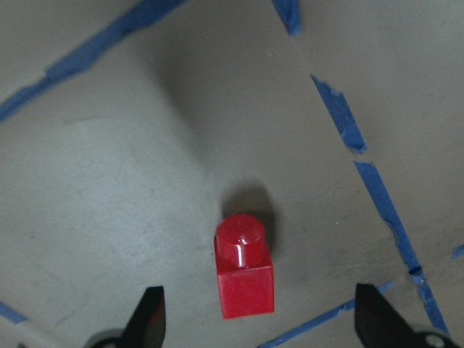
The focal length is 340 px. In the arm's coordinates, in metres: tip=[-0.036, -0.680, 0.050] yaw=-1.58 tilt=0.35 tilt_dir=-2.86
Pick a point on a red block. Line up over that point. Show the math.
Red block: at (244, 278)
Where the gripper would land: (250, 262)
Error right in the image ~ -0.004 m
Error up in the image ~ -0.009 m
Image right, in the arm's axes = (cos(yaw), sin(yaw)) = (cos(-1.58), sin(-1.58)) = (-0.009, -1.000)
Image up, in the arm's axes = (-sin(yaw), cos(yaw)) = (1.000, -0.009)
Move = error right * image right + error up * image up = -0.004 * (-0.009, -1.000) + (-0.009) * (1.000, -0.009) = (-0.009, 0.004) m
Target = tip + move = (-0.036, -0.680) + (-0.009, 0.004) = (-0.045, -0.676) m
Length of the move = sqrt((-0.009)**2 + 0.004**2) = 0.010 m
Already lined up (within 0.02 m)? 0.010 < 0.02, so yes
